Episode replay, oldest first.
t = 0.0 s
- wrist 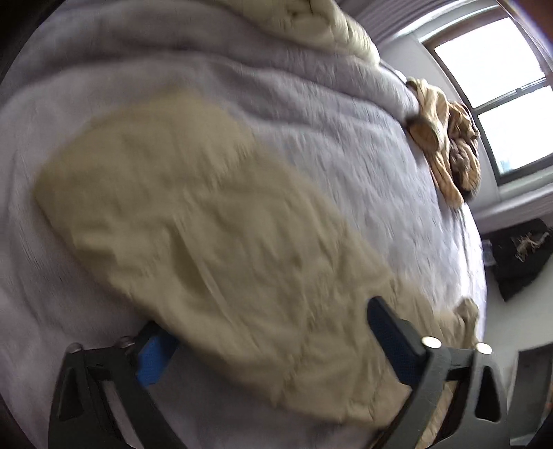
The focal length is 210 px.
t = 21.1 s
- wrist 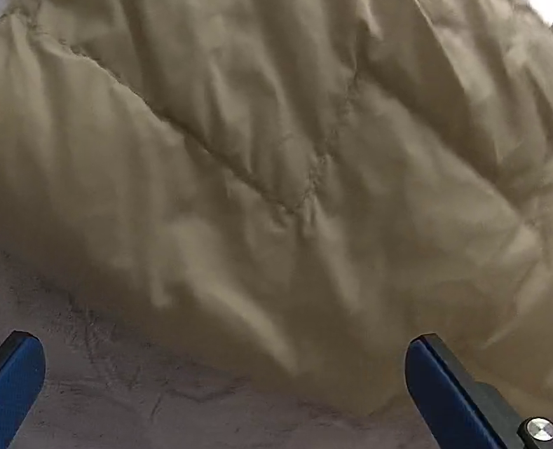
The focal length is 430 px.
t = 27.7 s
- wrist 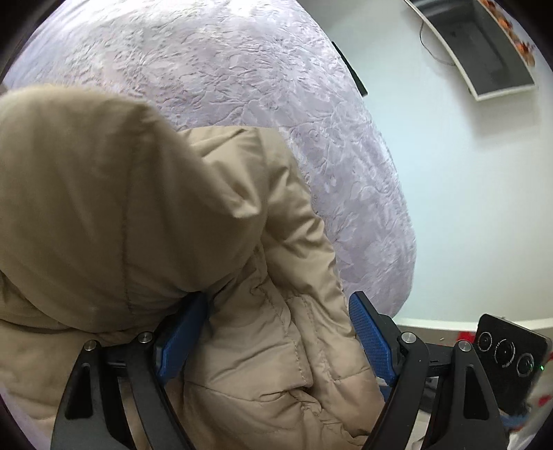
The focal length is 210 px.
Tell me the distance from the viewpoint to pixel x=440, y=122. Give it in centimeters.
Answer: 69.1 centimetres
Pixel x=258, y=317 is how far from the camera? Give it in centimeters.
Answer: 11.4 centimetres
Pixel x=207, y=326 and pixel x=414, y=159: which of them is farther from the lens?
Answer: Pixel x=414, y=159
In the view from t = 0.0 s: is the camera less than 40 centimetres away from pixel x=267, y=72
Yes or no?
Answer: Yes
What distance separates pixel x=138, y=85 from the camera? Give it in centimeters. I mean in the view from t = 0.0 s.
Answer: 10.6 centimetres
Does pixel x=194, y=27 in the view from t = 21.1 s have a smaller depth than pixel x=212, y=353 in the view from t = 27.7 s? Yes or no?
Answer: No
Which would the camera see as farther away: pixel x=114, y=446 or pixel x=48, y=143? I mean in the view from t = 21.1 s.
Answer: Pixel x=114, y=446
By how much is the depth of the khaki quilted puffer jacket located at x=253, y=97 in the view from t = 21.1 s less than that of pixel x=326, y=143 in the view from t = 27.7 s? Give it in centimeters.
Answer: 19.6 centimetres
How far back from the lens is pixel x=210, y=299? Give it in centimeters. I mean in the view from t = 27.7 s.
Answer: 11.3 centimetres
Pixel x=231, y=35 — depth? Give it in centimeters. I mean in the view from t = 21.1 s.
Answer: 12.8 centimetres
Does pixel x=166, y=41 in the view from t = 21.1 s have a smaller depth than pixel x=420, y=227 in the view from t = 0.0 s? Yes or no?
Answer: Yes
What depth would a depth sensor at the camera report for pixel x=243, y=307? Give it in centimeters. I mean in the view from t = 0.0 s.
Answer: 10.6 centimetres
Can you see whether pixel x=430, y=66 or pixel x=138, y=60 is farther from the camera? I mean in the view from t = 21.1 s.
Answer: Pixel x=430, y=66
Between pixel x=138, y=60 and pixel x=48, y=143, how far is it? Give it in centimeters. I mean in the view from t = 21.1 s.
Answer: 3.6 centimetres
